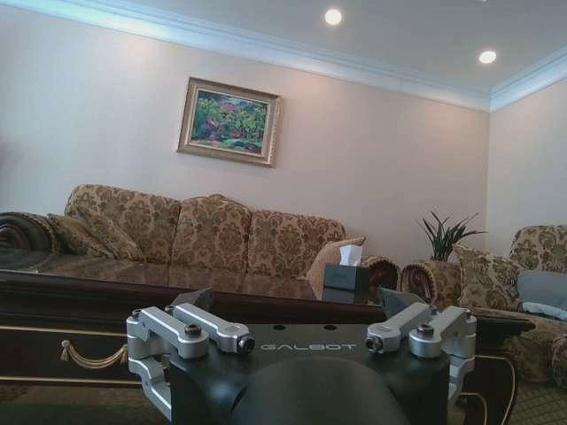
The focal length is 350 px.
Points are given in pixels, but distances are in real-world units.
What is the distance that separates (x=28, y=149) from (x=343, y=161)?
2463 mm

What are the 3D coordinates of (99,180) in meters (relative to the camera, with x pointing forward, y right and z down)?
(2.616, -1.356, -0.273)

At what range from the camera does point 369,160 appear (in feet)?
10.149

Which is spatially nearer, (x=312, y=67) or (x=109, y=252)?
(x=109, y=252)

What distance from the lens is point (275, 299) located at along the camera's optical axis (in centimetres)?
71.6

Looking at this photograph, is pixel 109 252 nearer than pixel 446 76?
Yes

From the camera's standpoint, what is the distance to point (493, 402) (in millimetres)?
832

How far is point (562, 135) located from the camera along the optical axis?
2.688 meters

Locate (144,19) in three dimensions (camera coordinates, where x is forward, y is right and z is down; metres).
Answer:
(2.790, -1.086, -1.608)

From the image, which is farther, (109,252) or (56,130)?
(56,130)

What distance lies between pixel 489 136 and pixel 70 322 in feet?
12.583

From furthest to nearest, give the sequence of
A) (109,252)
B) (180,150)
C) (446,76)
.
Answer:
(446,76) > (180,150) > (109,252)

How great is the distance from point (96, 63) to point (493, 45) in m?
3.171

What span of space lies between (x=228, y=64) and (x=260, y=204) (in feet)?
4.009

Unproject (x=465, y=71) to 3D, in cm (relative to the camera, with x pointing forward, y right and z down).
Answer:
(314.4, 171.9, -133.3)

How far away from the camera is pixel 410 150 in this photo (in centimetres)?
319.4

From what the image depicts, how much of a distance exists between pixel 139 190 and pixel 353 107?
197.4 centimetres

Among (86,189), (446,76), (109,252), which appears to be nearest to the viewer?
(109,252)

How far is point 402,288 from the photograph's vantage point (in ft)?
6.541

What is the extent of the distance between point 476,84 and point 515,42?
24.75 inches

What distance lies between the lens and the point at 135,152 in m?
2.694

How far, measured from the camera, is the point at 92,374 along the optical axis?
660mm

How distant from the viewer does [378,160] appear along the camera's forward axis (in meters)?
3.110
